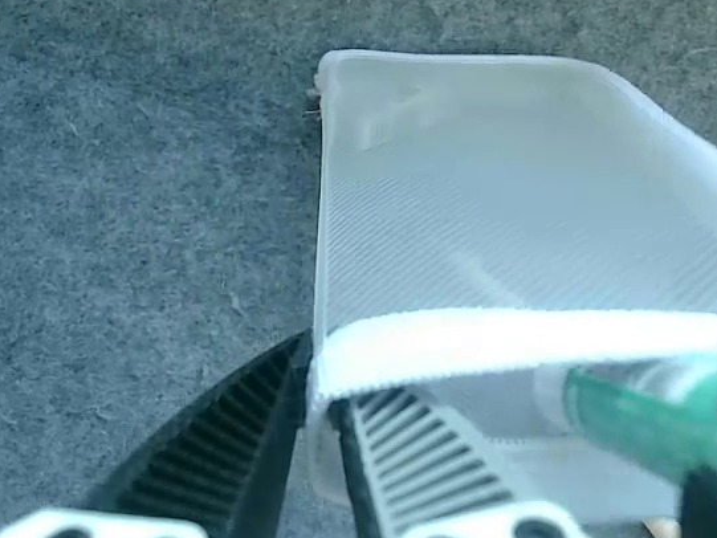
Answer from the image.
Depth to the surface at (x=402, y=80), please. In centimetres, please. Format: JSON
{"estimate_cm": 27}
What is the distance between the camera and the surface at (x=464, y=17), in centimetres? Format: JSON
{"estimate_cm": 28}
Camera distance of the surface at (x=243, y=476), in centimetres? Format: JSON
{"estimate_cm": 9}
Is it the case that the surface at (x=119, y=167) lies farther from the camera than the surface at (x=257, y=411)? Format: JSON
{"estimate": true}
